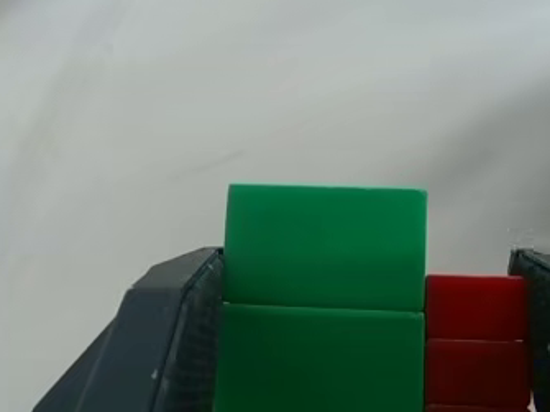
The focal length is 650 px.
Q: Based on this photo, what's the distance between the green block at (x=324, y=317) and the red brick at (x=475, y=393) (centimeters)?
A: roughly 2.5 centimeters
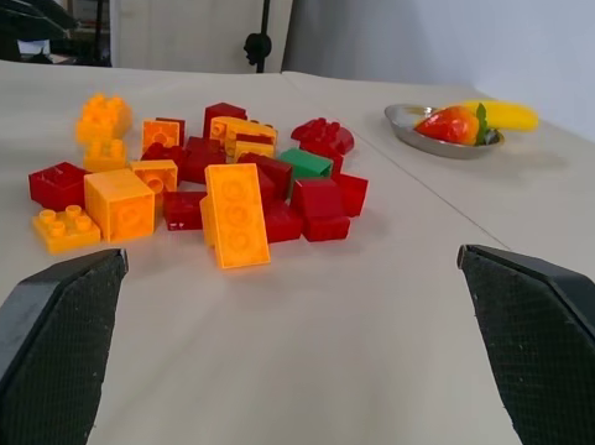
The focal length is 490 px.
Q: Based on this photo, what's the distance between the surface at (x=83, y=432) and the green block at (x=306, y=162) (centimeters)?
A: roughly 33.8 centimeters
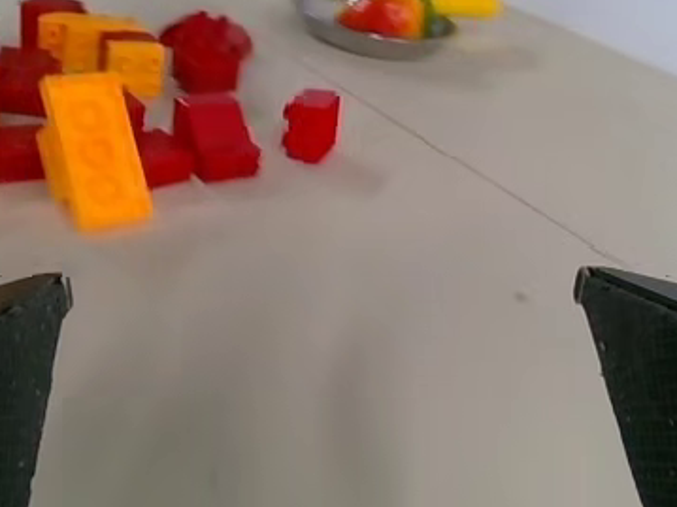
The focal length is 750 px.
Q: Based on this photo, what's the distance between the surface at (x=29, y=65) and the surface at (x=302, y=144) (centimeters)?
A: roughly 15.7 centimeters
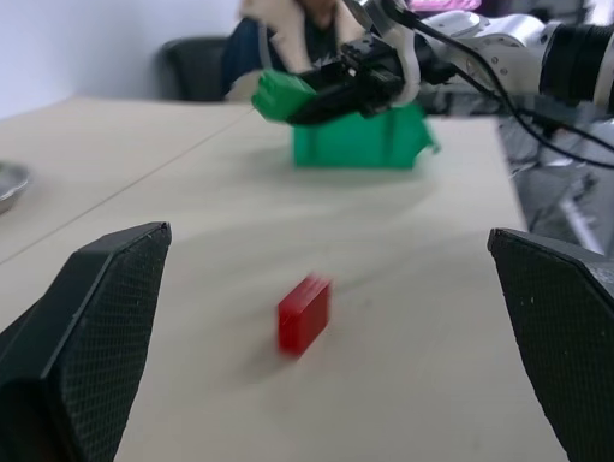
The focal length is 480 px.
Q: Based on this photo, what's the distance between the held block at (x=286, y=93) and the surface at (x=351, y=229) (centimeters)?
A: roughly 13.2 centimeters
